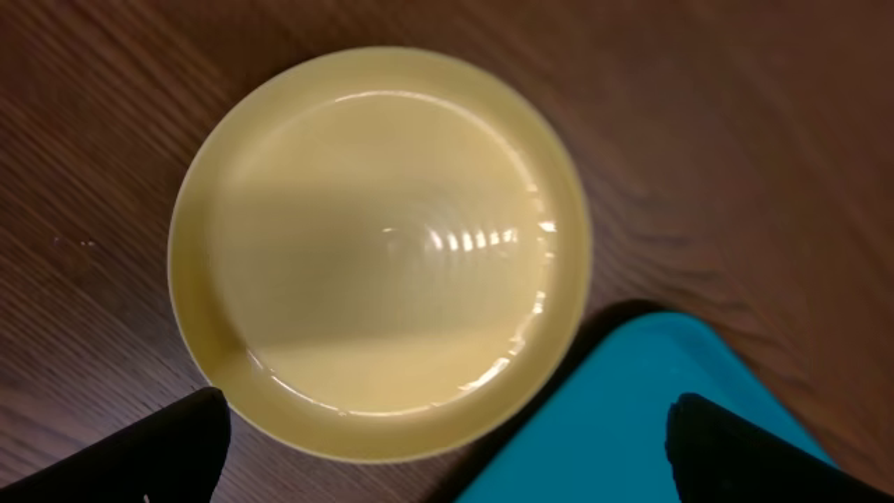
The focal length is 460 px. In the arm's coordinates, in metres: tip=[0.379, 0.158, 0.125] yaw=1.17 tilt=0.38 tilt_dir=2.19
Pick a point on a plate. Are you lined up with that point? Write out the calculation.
Plate: at (380, 243)
Where the gripper would land: (392, 285)
Offset right in the picture ≈ -0.005 m
Offset up in the picture ≈ 0.021 m
Picture right, in the arm's axes = (cos(yaw), sin(yaw)) = (cos(1.17), sin(1.17)) = (0.390, 0.921)
Picture up, in the arm's axes = (-sin(yaw), cos(yaw)) = (-0.921, 0.390)
Move = offset right · picture right + offset up · picture up = -0.005 · (0.390, 0.921) + 0.021 · (-0.921, 0.390) = (-0.021, 0.004) m
Goal = tip + move = (0.379, 0.158) + (-0.021, 0.004) = (0.358, 0.162) m
Length of the move = √((-0.021)² + 0.004²) = 0.021 m
Lined up (within 0.02 m)? 0.021 ≥ 0.02, so no
